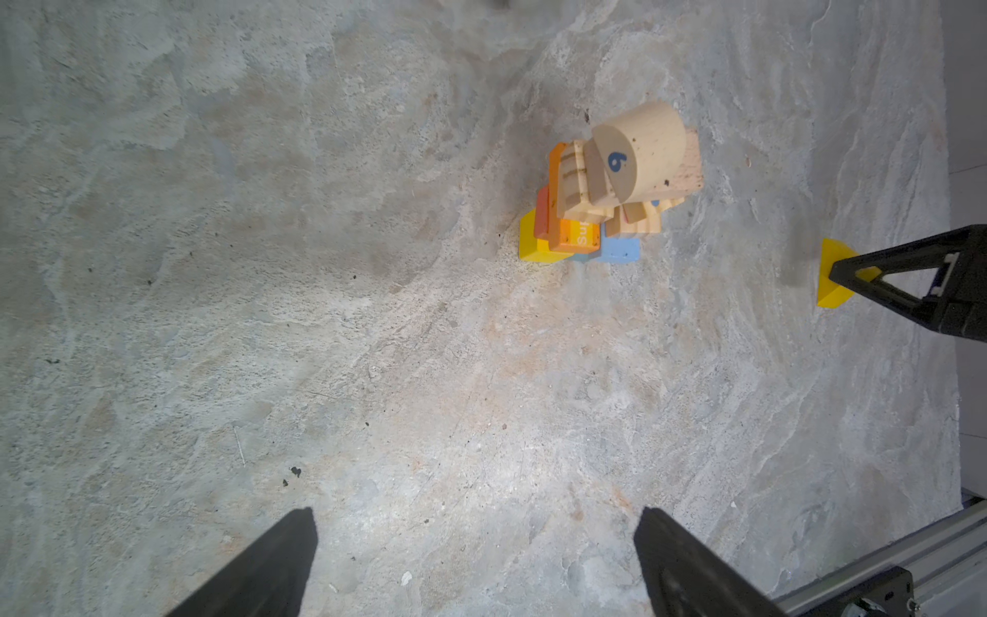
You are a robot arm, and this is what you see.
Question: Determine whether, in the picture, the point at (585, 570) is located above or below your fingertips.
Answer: below

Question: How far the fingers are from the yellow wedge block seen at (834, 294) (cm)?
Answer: approx. 39.3 cm

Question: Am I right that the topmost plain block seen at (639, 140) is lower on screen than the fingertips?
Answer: no

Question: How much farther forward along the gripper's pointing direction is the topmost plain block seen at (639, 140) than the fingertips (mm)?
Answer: approx. 104 mm

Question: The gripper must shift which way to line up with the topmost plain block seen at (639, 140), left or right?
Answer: right

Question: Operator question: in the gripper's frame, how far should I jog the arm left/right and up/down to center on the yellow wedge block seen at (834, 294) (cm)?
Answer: right: 32.3 cm; down: 2.4 cm

